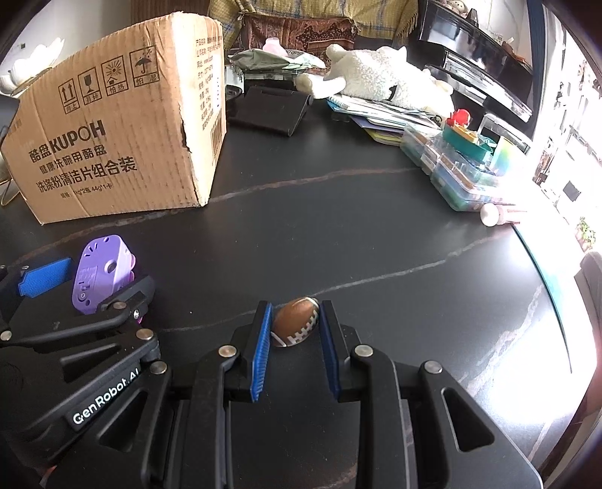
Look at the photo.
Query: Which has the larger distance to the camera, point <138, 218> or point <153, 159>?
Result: I think point <138, 218>.
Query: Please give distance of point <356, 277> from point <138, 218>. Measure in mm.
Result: roughly 186 mm
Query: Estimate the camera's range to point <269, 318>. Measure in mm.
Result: I'd say 106 mm.
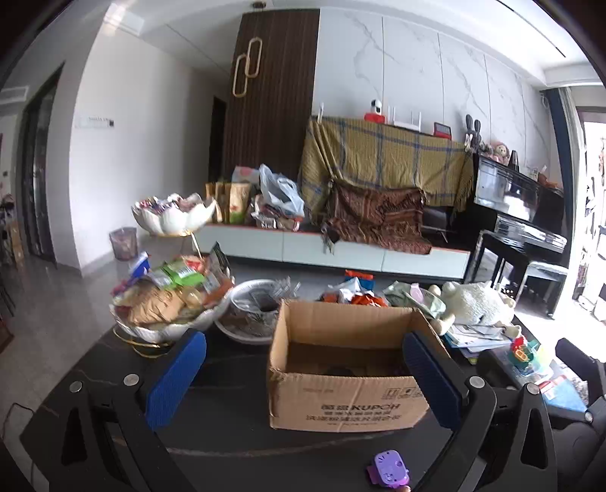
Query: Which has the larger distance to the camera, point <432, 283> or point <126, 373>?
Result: I think point <432, 283>.
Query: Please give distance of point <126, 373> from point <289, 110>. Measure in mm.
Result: roughly 1821 mm
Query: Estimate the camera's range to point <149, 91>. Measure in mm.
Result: I'd say 1637 mm.
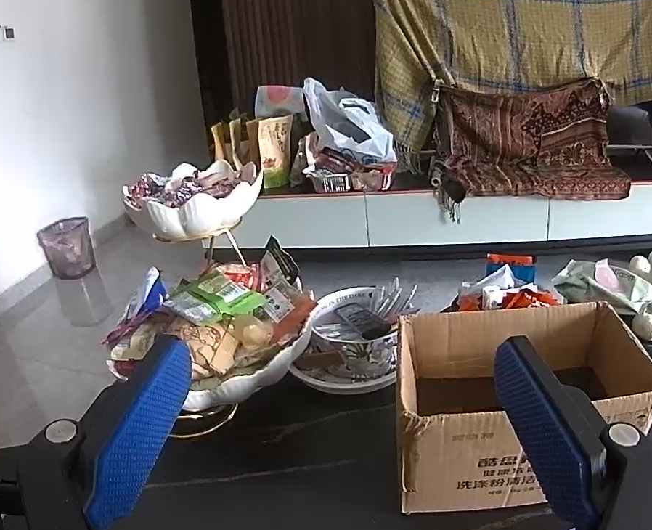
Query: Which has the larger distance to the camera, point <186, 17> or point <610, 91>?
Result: I think point <186, 17>.
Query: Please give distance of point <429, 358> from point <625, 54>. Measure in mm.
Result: roughly 1602 mm
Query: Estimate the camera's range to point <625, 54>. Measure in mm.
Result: I'd say 1298 mm.
